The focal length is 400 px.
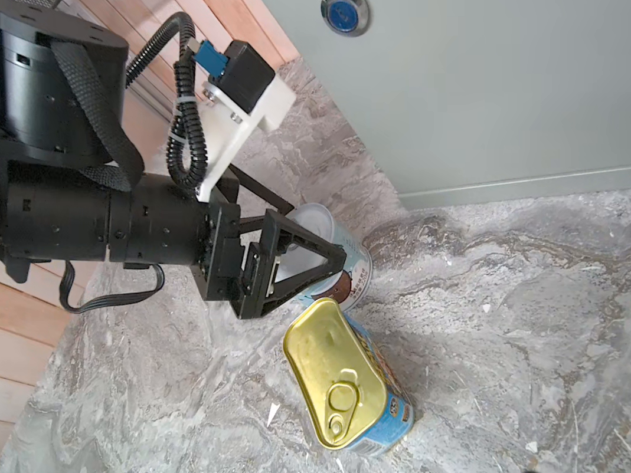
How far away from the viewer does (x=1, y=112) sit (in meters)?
0.199

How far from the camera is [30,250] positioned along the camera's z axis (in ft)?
0.734

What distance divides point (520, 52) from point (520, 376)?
0.567 ft

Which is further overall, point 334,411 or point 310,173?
point 310,173

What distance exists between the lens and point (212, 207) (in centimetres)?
25.7

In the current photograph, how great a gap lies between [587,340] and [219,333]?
342 mm

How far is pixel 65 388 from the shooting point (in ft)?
1.938

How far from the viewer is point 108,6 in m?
0.760

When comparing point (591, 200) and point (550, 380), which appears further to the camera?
point (591, 200)

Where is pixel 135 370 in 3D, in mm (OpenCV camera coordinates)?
(-230, 162, 500)

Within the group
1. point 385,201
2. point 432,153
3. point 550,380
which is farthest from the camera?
point 385,201

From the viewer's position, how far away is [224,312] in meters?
0.447

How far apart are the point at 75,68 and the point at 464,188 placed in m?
0.256

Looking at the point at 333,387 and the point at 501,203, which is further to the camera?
the point at 501,203

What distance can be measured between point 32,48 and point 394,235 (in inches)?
10.59

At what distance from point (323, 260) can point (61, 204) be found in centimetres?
16.1

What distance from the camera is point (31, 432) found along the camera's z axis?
59.3 cm

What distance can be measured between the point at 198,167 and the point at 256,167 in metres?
0.317

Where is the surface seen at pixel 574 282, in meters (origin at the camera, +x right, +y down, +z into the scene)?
(0.164, 0.028, 0.245)

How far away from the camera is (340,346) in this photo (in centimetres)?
27.0

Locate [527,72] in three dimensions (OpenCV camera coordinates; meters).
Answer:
(0.112, -0.080, 0.213)

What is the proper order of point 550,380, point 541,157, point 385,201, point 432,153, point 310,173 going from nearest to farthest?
point 550,380 → point 541,157 → point 432,153 → point 385,201 → point 310,173

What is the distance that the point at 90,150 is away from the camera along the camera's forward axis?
0.705ft
